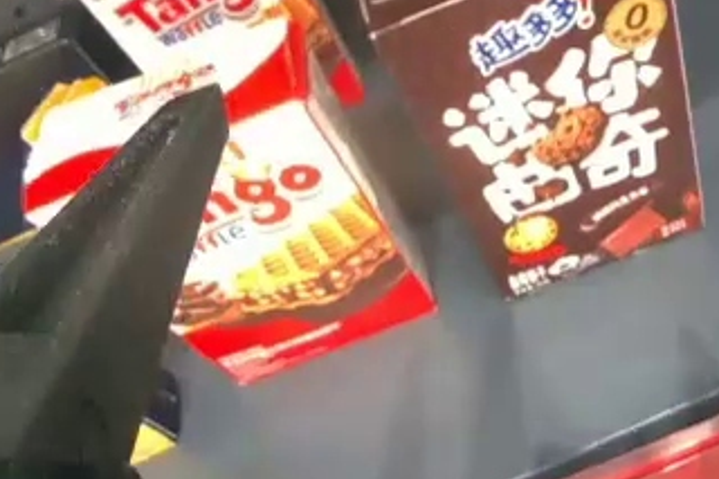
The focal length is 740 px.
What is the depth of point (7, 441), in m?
0.066
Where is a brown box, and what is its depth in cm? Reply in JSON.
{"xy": [522, 19], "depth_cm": 21.8}
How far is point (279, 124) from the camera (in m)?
0.231
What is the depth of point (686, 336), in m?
0.286
